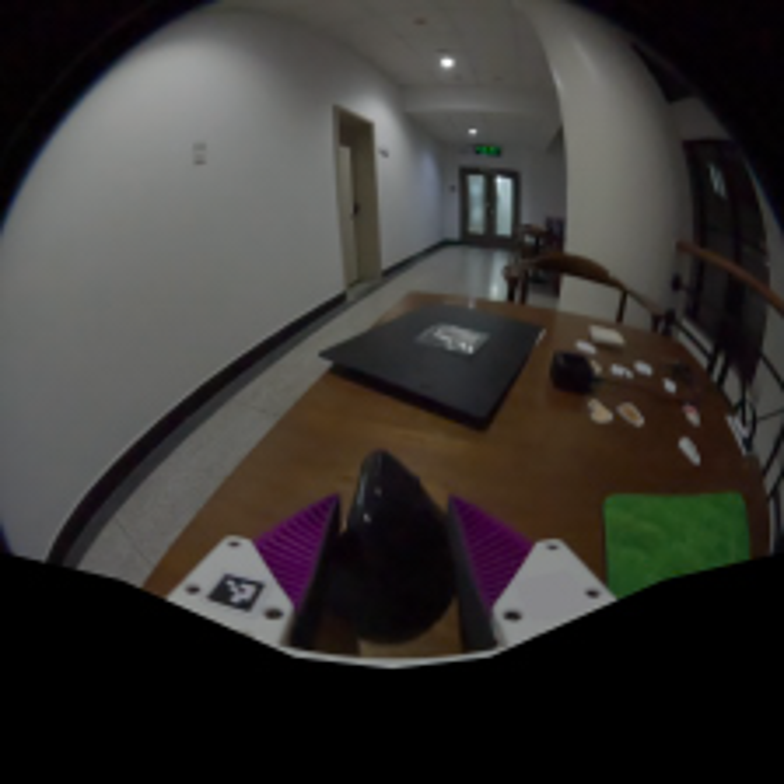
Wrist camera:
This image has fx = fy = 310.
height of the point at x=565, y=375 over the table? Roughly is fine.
Its height is 20 millimetres.

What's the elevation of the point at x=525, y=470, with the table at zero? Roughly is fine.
It's 0 millimetres up.

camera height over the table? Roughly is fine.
The camera is at 188 millimetres.

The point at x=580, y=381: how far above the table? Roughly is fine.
It's 16 millimetres up.

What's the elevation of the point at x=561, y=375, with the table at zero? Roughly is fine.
Its height is 19 millimetres.

